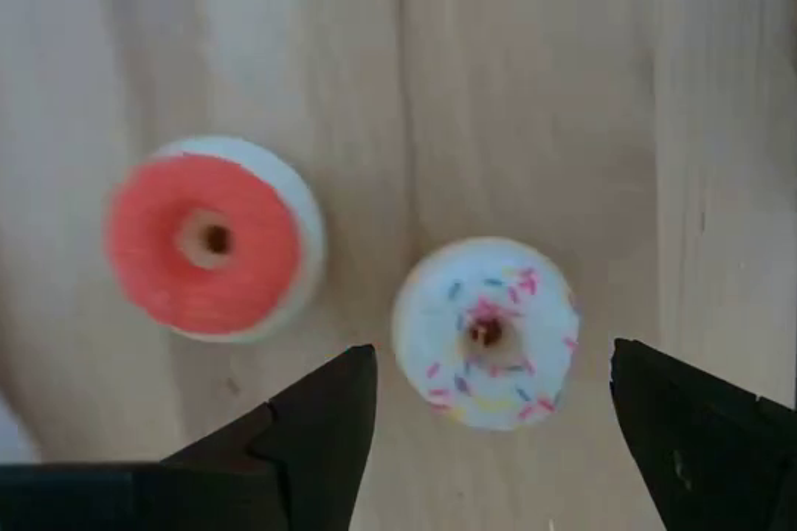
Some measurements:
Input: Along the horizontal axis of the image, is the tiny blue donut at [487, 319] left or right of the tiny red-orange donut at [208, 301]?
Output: right
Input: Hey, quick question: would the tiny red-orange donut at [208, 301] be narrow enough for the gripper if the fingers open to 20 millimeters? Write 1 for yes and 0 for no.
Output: 0
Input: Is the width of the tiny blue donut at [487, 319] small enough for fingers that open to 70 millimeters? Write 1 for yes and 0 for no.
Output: 1
